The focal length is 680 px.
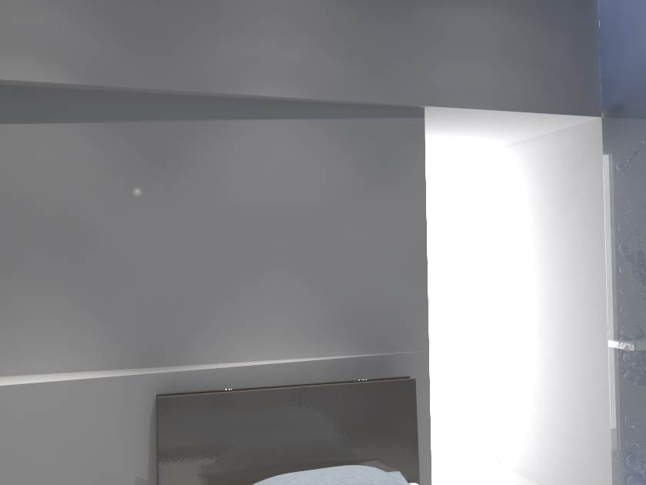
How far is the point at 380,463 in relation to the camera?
2739mm

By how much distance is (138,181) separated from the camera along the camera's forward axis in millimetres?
2739

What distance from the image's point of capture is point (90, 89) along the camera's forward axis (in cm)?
269

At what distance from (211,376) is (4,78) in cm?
135

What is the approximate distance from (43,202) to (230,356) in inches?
37.4

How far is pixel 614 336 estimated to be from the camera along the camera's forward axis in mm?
3247

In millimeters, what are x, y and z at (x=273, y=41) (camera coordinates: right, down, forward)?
(-207, -838, 2847)

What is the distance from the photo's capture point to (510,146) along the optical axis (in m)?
4.17

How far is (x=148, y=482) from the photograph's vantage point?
2587 mm

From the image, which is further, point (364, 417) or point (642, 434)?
point (642, 434)

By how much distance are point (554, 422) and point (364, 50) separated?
2283 millimetres

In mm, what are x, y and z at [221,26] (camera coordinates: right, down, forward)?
(-415, -880, 2782)

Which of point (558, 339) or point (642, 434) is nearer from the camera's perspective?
point (642, 434)

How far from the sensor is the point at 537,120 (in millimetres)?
3410

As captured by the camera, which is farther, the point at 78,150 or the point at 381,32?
the point at 381,32

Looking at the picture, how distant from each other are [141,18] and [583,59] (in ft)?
6.87

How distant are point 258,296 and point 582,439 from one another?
1.93 meters

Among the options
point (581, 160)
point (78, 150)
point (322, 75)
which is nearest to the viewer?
point (78, 150)

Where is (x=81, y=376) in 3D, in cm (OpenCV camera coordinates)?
(-90, 50, 257)

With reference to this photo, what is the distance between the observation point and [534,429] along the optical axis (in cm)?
396

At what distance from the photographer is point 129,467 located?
2.56m

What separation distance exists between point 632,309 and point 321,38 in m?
1.87

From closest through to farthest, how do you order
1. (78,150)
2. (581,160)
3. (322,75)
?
(78,150), (322,75), (581,160)
